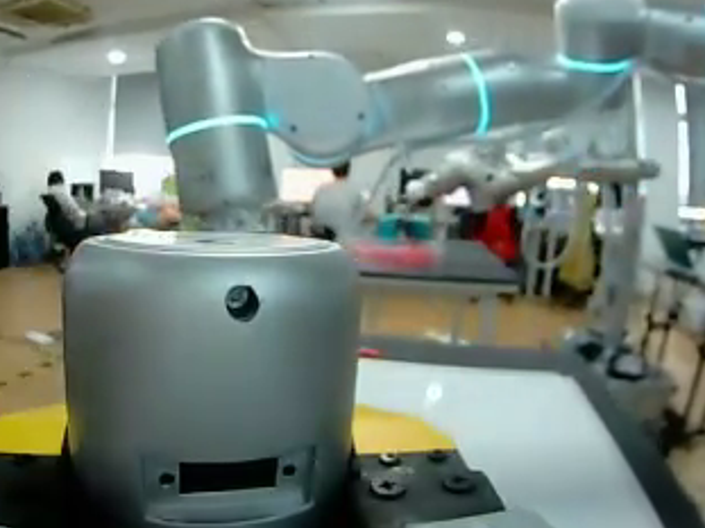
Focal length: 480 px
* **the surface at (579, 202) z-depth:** 13.4 feet.
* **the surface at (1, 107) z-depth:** 13.1 feet.
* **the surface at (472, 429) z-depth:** 1.9 feet.
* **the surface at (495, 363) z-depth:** 2.6 feet.
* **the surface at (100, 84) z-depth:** 17.1 feet.
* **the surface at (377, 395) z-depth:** 2.2 feet.
